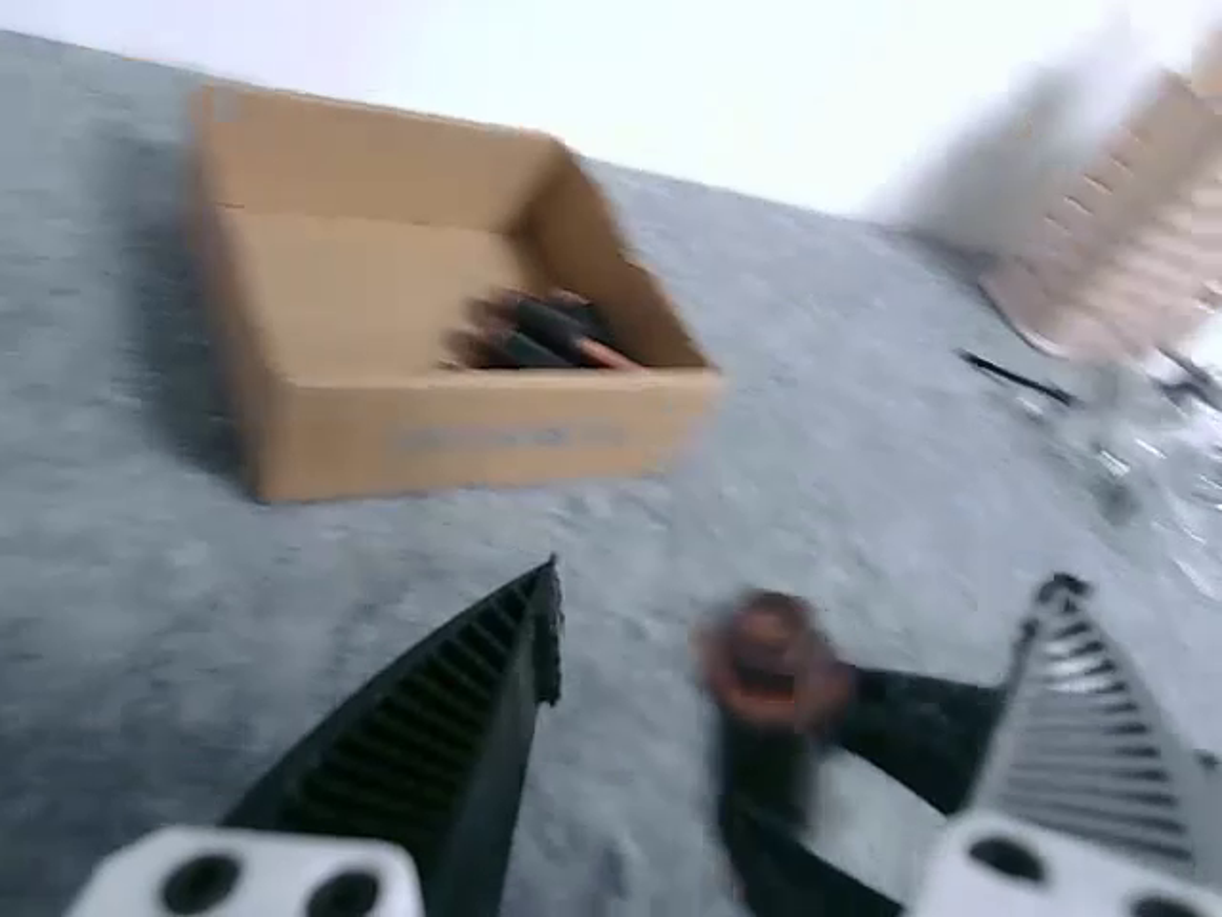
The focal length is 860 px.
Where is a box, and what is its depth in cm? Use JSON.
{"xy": [354, 224], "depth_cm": 35.9}
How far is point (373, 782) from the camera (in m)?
0.088
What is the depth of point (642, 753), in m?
0.248
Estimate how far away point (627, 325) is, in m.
0.348
